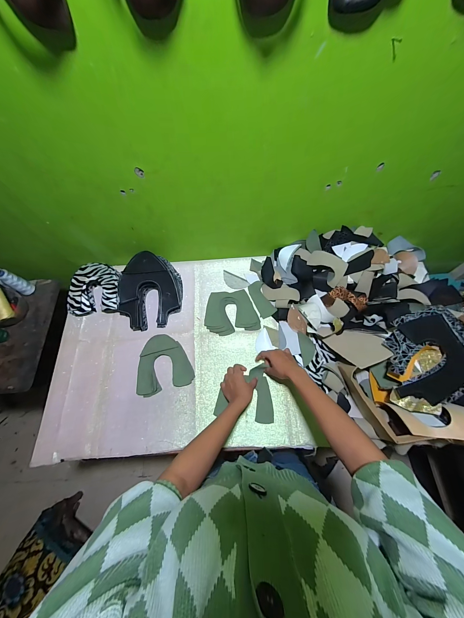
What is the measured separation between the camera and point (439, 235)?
0.855 meters

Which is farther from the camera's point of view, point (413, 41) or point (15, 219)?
point (15, 219)

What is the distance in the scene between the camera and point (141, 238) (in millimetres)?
738

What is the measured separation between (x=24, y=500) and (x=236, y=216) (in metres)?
1.890

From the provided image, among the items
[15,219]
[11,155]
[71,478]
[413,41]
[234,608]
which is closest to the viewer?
[234,608]

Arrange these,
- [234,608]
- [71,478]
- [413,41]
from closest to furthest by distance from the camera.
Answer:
[234,608] → [413,41] → [71,478]

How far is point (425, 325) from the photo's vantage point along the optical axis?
54.8 centimetres

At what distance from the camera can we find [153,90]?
0.409 m

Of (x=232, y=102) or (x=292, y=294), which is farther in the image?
(x=292, y=294)

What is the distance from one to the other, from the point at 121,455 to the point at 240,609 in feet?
1.815

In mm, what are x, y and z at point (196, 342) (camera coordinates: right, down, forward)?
(-109, 105, 714)

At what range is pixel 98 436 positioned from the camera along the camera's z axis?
627mm

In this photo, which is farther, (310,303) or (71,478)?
(71,478)

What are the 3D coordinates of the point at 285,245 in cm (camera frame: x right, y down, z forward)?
(18.6, -21.8, 79.8)

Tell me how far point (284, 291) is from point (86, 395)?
0.678 meters

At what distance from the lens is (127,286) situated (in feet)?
2.439

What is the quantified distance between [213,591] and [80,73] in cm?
67.9

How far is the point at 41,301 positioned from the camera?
0.831m

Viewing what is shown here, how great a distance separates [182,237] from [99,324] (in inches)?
15.63

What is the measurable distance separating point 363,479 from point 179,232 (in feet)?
2.395

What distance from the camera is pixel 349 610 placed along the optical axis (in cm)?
15.6

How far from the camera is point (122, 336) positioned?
0.744 m

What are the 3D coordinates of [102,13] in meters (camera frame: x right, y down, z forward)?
(-0.180, -0.412, 0.331)
